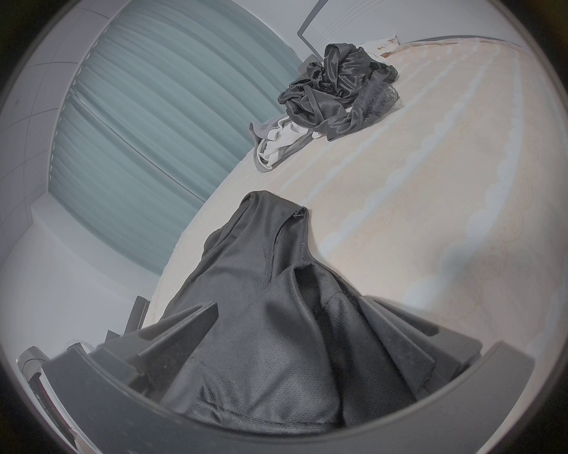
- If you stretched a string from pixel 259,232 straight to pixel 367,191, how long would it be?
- Roughly 14.5 cm
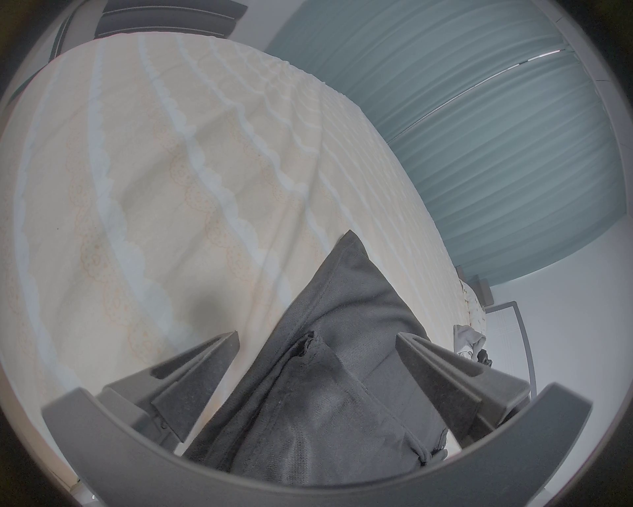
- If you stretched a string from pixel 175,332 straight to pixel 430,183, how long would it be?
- Roughly 165.4 cm
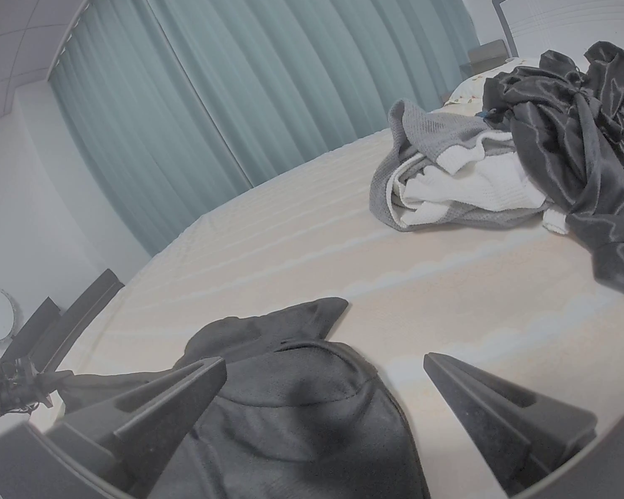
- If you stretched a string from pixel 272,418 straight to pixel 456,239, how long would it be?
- Roughly 19.5 cm
